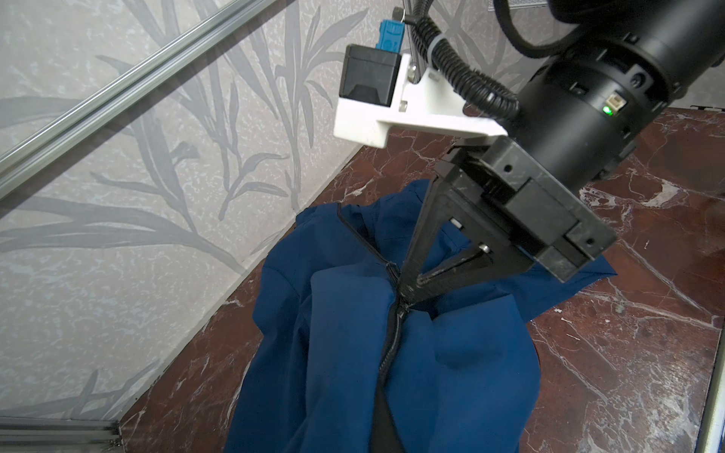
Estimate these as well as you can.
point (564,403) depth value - 32 centimeters
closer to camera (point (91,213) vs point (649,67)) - Point (649,67)
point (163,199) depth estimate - 48 centimeters
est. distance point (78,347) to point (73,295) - 10 centimeters
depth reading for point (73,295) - 43 centimeters
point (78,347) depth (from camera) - 46 centimeters
